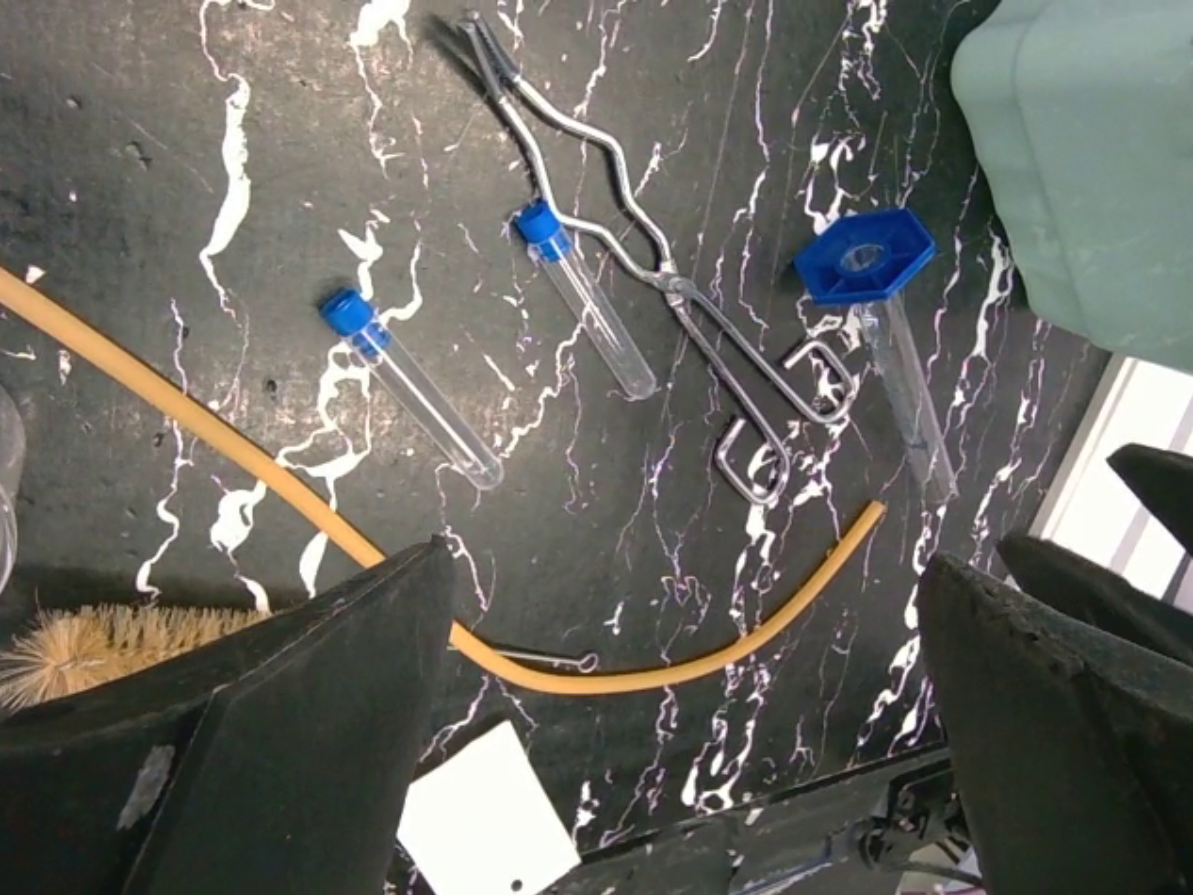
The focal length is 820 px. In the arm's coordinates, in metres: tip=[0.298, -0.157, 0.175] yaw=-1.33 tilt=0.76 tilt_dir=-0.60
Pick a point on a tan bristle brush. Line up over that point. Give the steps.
Tan bristle brush: pixel (93, 645)
Where the gripper would land: (414, 365)
Error right in the image ≈ -0.102 m
Error up in the image ≈ -0.059 m
Image right, in the arm's axes = (cos(yaw), sin(yaw)) = (cos(-1.33), sin(-1.33)) = (0.238, -0.971)
Image up, in the arm's axes = (-sin(yaw), cos(yaw)) = (0.971, 0.238)
Move = error right × image right + error up × image up = -0.102 × (0.238, -0.971) + (-0.059) × (0.971, 0.238) = (-0.082, 0.085) m
Target = tip + move = (0.298, -0.157) + (-0.082, 0.085) = (0.216, -0.072) m
Length of the move = √((-0.082)² + 0.085²) = 0.118 m
Lined up already (within 0.02 m)? 0.118 ≥ 0.02, so no
